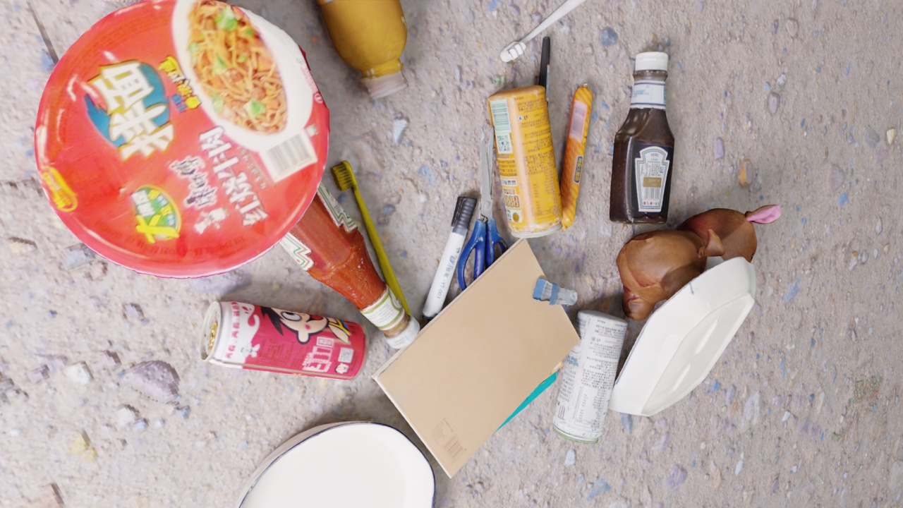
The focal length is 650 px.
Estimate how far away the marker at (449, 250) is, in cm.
64.8
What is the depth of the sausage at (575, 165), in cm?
71.2
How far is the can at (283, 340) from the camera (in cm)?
55.2
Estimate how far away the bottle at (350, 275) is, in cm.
56.5
